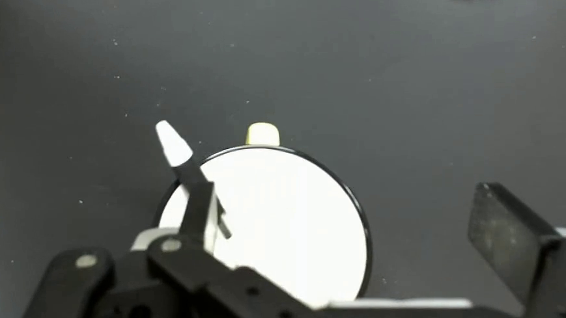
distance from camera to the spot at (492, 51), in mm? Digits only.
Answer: 412
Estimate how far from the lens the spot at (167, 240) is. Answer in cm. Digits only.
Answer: 11.4
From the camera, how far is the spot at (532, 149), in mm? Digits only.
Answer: 364
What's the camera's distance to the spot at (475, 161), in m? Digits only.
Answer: 0.352
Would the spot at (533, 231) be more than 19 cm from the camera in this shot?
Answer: no
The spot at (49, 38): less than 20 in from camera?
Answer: yes
